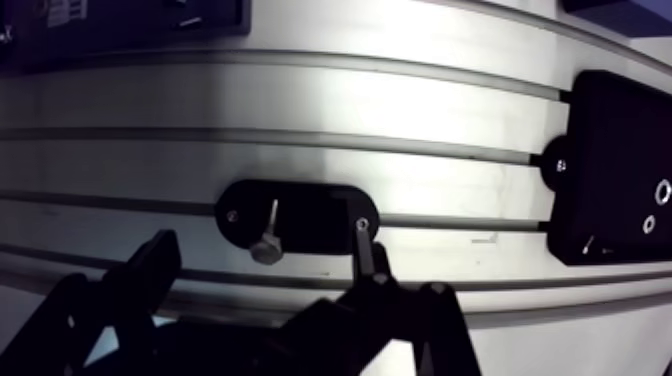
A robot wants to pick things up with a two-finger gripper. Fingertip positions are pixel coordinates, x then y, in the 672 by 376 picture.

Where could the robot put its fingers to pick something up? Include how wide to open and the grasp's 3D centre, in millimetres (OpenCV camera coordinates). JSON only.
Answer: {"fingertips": [[240, 238], [299, 220]], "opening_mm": 38, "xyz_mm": [-38, 19, 228]}

